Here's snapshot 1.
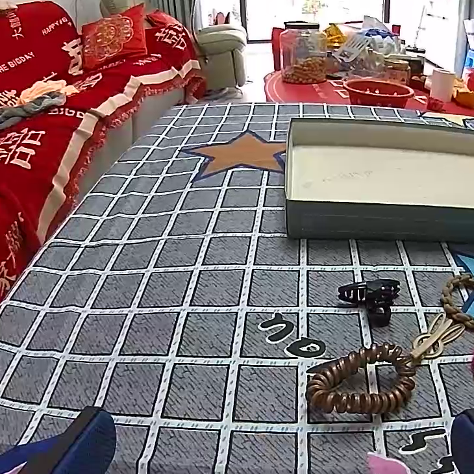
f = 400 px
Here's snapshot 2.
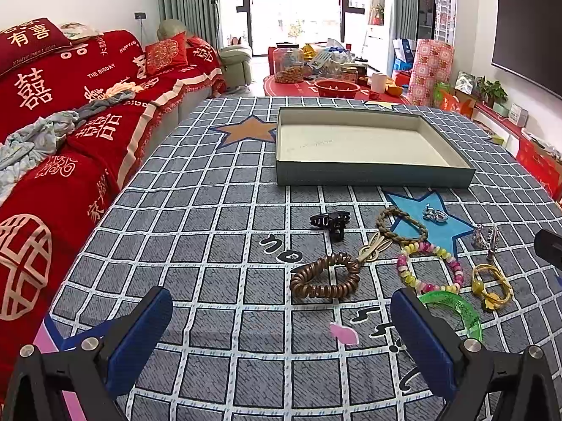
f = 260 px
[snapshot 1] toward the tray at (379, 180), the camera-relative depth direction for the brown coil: farther
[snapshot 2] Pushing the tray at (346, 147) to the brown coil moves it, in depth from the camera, closer
